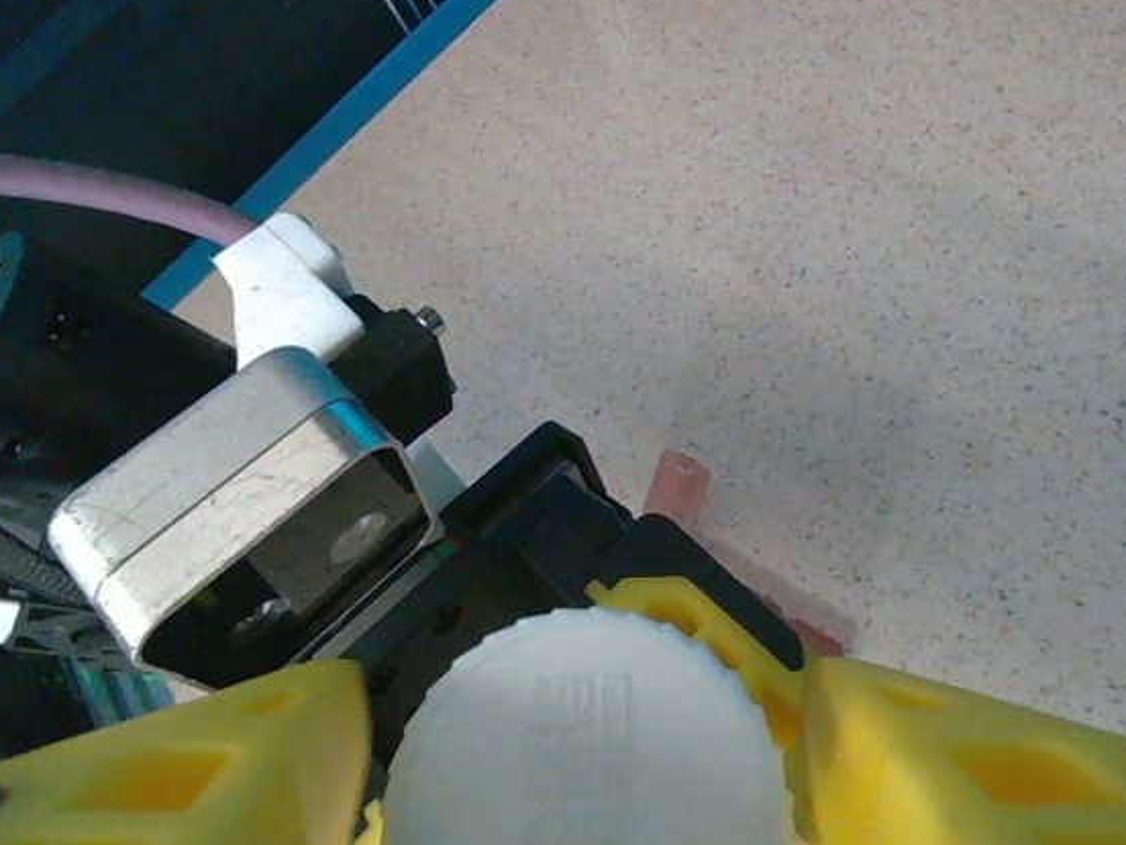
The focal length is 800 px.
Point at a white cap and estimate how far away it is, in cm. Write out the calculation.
Location: (588, 750)
Edge pixels: (400, 746), (774, 746)
Size in pixels = 774 − 400 = 374 px
Physical size ≈ 3.7 cm
Distance = focal length × physical size / size in pixels = 800 × 3.7 / 374 = 7.9 cm
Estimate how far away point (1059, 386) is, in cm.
37.1
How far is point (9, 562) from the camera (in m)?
0.20
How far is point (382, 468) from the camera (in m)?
0.11
